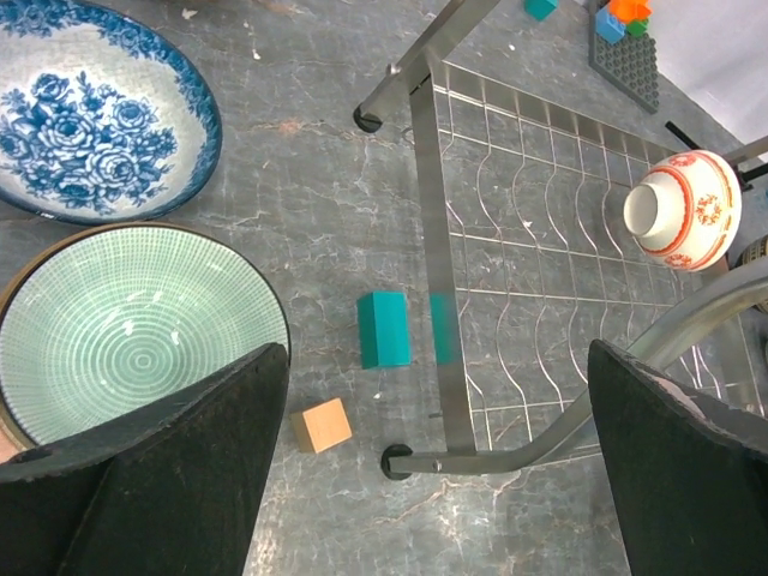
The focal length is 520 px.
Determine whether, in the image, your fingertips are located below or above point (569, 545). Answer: Above.
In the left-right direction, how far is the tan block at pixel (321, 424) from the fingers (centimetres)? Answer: 6.9 centimeters left.
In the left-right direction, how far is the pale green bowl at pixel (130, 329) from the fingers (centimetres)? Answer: 15.2 centimeters left.
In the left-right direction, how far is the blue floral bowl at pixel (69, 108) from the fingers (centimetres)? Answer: 20.0 centimeters left.
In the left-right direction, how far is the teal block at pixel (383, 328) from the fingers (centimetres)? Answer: 3.6 centimeters left.
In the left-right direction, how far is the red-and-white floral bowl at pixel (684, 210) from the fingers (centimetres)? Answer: 21.4 centimeters right.
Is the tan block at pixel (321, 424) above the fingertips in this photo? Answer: No.
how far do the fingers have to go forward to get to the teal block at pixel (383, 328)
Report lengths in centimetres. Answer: 11.8 centimeters.
